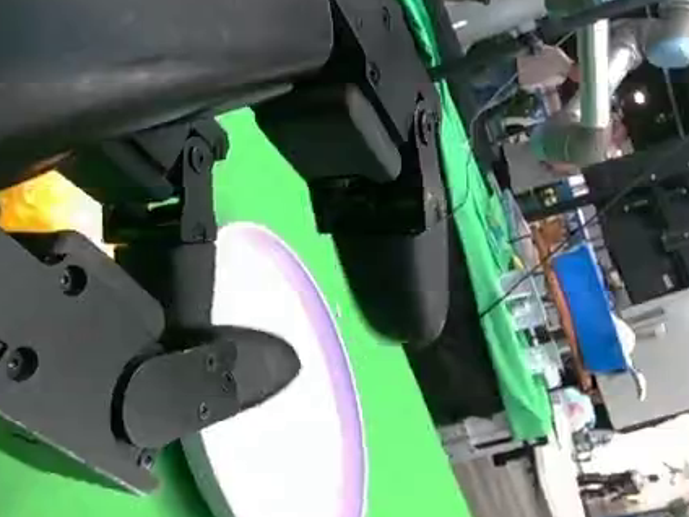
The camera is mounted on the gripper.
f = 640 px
**Question:** Calculate the distance from the plate at (306, 485) to pixel (554, 272).
**Answer:** about 93.4 centimetres

**Question:** So how far away from us is the plate at (306, 485) in this picture?
**Answer:** about 38.1 centimetres

**Question:** In terms of distance from the camera, does pixel (569, 338) exceed pixel (491, 191)? Answer yes or no.
**Answer:** no

**Question:** What's the distance from my viewpoint to pixel (554, 272)?
**Answer:** about 120.9 centimetres

**Question:** From this vantage point, how far off is pixel (238, 447)?
**Answer:** about 32.4 centimetres

**Question:** in the picture how much farther away pixel (662, 262) is than pixel (316, 387)
**Answer:** about 193.3 centimetres

